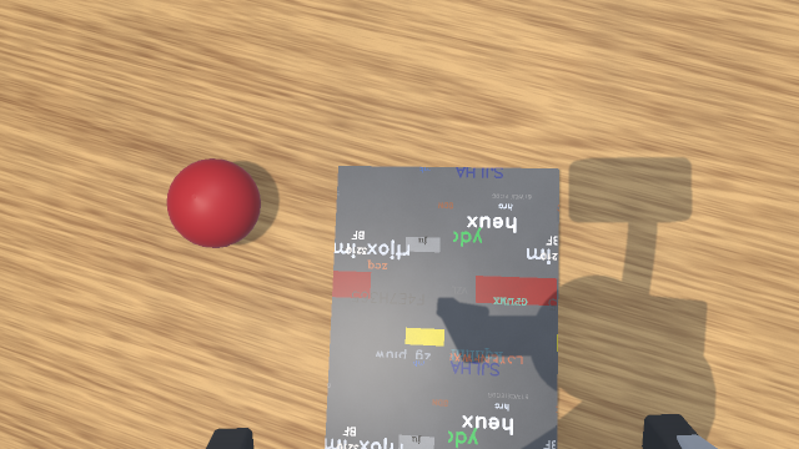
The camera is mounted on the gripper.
<question>How far is the fingertip position from the ball? A rough figure will do. Reply in plain English.</question>
<answer>roughly 24 centimeters</answer>
<question>In image terms, is the spot at (450,352) left of the end effector? (Y/N)</question>
<answer>N</answer>
<question>Do we move right or left to line up with the spot at (310,256)? Reply in plain English.</question>
<answer>Left, I think.</answer>
<question>Approach-axis distance from fingertips to the book, please. A rough figure will do. Reply in plain English.</question>
<answer>Looks like 21 centimeters.</answer>
<question>whats the distance to the spot at (662,222) from the gripper fingers
A rough figure will do. Reply in plain English.</question>
<answer>approx 27 centimeters</answer>
<question>Is the book on the gripper's line, within 2 centimeters? (Y/N)</question>
<answer>N</answer>
